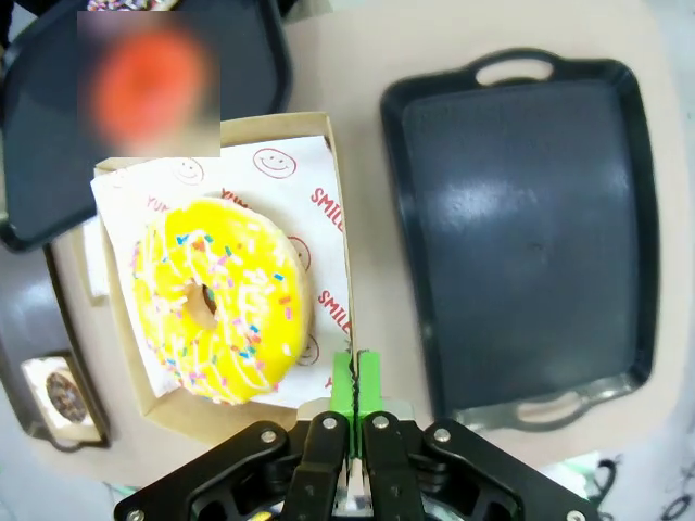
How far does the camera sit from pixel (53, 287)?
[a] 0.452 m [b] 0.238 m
[a] 0.452 m
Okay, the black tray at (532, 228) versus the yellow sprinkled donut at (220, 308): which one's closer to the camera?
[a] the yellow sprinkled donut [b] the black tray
[a] the yellow sprinkled donut
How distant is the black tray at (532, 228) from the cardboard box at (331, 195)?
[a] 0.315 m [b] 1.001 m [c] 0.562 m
[a] 0.315 m
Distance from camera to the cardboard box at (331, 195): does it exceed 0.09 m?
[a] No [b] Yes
[b] Yes
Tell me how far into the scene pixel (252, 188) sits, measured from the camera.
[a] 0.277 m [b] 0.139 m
[b] 0.139 m
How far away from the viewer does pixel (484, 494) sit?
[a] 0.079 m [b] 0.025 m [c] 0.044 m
[a] 0.079 m
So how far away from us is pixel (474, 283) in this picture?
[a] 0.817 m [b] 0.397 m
[b] 0.397 m
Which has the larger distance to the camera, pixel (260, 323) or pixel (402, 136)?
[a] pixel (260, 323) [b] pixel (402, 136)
[b] pixel (402, 136)
